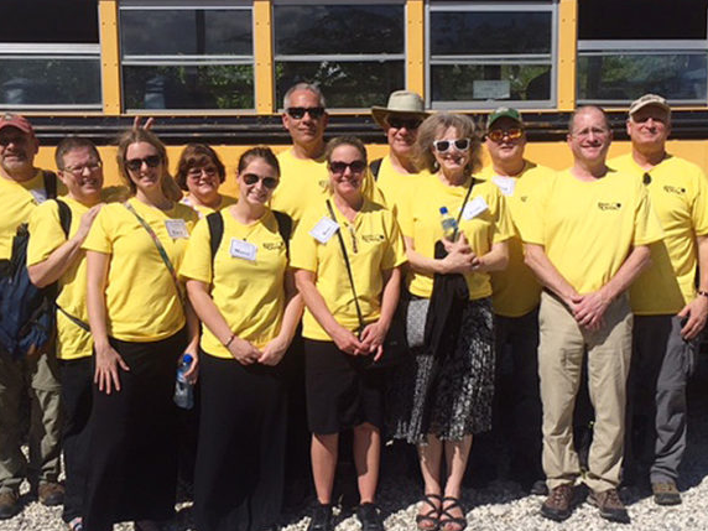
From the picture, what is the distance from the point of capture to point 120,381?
276 cm

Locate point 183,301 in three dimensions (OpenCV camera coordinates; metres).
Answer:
(-0.64, 0.13, 2.87)

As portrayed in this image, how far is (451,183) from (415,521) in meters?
1.36

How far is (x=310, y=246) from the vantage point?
2794 millimetres

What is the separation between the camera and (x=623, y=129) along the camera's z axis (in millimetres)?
3653

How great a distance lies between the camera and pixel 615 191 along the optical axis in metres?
2.94

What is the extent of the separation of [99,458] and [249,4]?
81.6 inches

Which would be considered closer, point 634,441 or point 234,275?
point 234,275

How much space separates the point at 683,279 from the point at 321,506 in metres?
1.75

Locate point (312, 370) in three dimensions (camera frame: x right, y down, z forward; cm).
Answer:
(-16, 39, 288)

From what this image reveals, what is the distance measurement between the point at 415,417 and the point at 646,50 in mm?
2070

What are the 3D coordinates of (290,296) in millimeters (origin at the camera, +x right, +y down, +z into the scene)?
(-239, 116, 2889)

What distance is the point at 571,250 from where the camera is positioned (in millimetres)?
2953

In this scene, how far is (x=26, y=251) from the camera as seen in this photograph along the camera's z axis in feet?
9.91

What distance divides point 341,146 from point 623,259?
1143 millimetres

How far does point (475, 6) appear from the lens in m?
3.56

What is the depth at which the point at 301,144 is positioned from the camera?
3.14 meters

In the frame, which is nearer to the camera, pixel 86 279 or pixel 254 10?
pixel 86 279

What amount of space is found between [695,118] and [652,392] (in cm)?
129

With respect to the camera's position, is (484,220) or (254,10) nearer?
(484,220)

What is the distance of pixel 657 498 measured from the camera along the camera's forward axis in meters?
3.29
